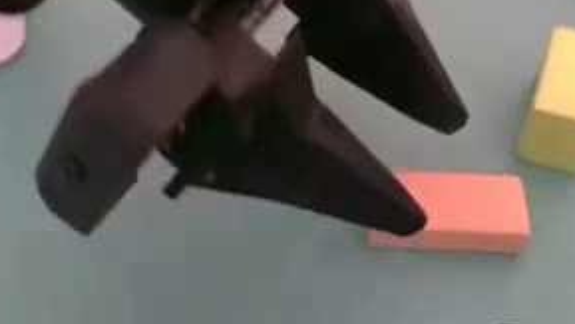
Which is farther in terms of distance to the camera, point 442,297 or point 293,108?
point 442,297

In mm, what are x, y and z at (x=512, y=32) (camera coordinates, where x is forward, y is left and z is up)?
(353, -119, 68)

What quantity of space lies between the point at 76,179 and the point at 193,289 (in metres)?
0.100

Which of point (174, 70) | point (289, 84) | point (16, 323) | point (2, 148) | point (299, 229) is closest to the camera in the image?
point (174, 70)

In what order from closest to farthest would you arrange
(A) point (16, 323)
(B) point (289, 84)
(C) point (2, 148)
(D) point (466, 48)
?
(B) point (289, 84) < (A) point (16, 323) < (C) point (2, 148) < (D) point (466, 48)

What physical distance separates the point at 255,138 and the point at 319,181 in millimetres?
25

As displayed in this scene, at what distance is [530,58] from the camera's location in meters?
0.338

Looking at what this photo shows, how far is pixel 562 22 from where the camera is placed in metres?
0.357

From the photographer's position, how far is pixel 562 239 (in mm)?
257

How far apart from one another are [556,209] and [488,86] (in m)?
0.080

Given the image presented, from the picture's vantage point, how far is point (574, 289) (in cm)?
24.1

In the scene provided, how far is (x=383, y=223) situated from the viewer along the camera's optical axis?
21.0 cm

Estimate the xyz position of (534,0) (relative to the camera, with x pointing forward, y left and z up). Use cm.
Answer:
(37.2, -13.7, 8.8)

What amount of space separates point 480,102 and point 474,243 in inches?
3.58

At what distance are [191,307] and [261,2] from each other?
0.374ft

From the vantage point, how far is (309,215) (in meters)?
0.269

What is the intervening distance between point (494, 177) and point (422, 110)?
4.1cm

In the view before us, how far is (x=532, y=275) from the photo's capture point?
246 mm

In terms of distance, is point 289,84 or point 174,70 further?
point 289,84

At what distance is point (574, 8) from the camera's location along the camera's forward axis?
0.366m

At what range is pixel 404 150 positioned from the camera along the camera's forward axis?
29.5 centimetres

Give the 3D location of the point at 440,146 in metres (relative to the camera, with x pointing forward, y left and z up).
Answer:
(0.296, -0.069, 0.007)

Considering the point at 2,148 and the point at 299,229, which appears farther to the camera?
the point at 2,148
